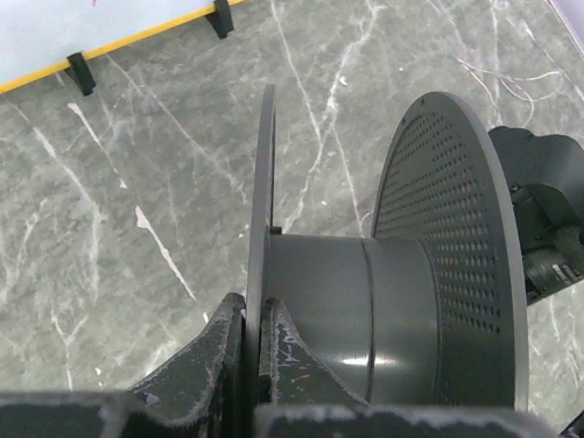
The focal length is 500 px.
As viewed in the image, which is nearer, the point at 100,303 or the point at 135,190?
the point at 100,303

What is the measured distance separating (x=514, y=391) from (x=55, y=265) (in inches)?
15.58

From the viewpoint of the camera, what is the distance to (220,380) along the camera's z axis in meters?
0.086

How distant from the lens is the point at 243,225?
48.3cm

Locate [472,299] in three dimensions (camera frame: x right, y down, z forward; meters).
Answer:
(0.054, 0.024, 0.151)

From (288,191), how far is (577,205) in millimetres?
275

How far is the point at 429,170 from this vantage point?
198 mm

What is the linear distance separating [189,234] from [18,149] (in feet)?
0.542

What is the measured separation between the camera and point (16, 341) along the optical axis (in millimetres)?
399

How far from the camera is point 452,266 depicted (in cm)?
16.9

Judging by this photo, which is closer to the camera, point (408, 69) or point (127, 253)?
point (127, 253)

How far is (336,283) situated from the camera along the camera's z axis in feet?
0.606

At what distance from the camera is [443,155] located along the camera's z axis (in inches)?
7.39

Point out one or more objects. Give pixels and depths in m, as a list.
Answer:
- black two-flanged spool [370,302]: 0.181 m

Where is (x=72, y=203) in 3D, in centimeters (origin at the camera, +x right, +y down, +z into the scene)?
(-19.3, -1.4, 43.9)

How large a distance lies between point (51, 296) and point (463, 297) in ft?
1.200

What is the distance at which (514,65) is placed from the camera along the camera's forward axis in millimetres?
641
